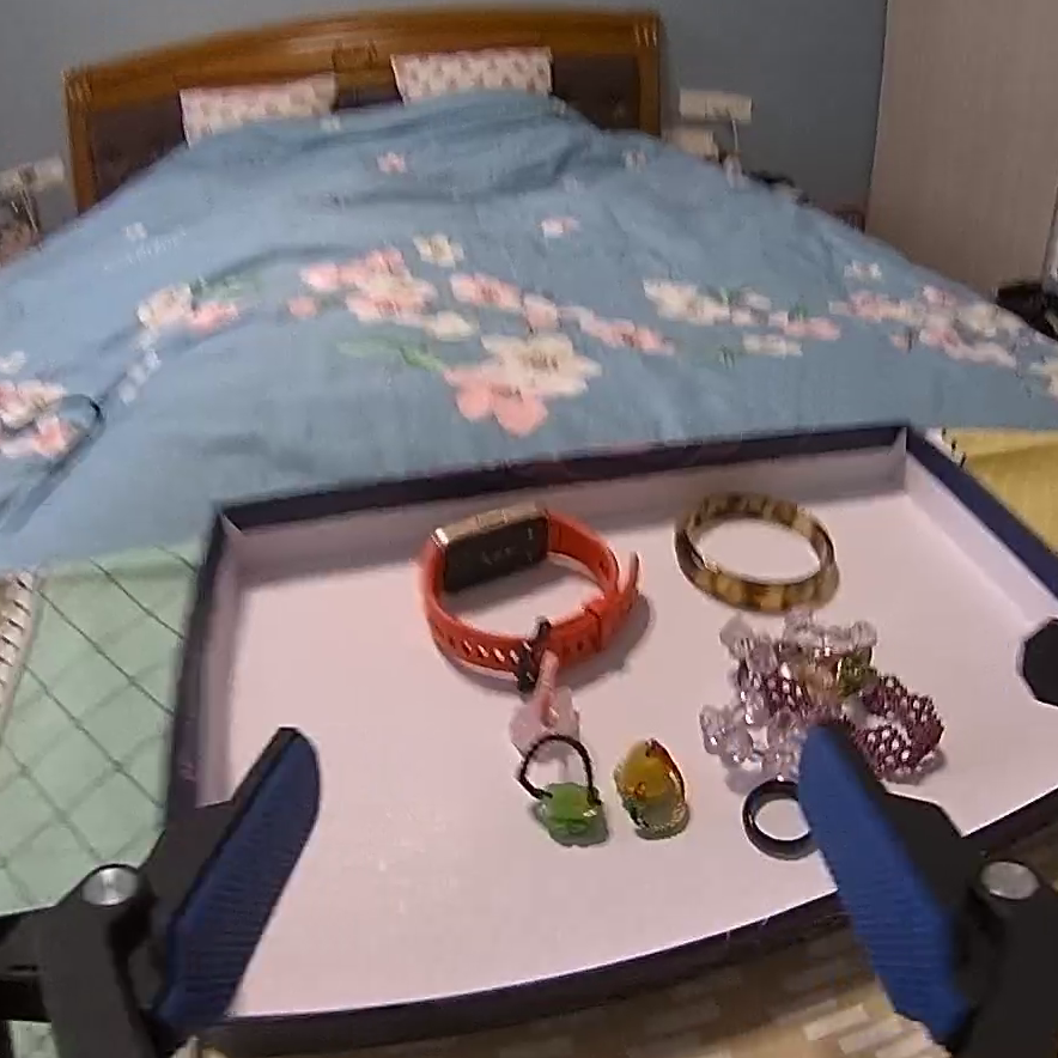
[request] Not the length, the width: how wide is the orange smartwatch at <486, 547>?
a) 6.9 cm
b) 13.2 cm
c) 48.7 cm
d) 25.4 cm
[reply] a
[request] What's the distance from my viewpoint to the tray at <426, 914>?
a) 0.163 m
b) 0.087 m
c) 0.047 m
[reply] a
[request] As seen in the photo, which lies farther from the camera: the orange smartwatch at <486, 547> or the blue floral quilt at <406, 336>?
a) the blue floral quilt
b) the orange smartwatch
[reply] a
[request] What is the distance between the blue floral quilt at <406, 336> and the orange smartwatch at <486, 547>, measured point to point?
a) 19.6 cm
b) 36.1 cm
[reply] b
